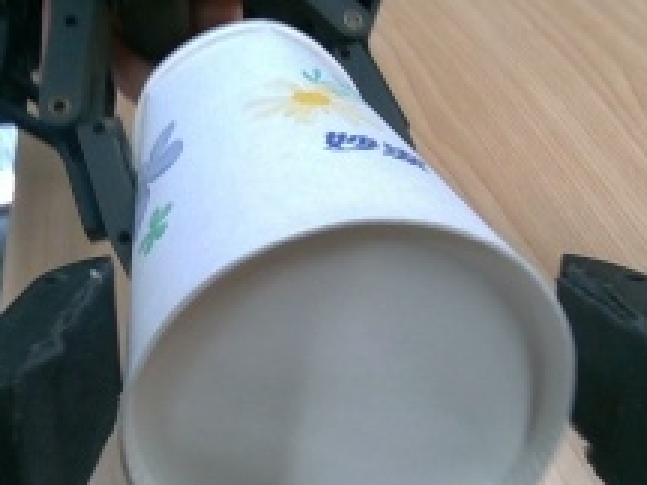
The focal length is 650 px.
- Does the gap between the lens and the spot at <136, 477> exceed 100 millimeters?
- No.
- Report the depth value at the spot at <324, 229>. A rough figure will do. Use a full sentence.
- The spot at <324, 229> appears at a camera distance of 8 centimeters.
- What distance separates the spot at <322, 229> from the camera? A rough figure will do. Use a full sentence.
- The z-distance from the camera to the spot at <322, 229> is 8 centimeters.
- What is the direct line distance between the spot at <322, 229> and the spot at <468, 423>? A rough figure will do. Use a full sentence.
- Between the spot at <322, 229> and the spot at <468, 423>, the distance is 3 centimeters.
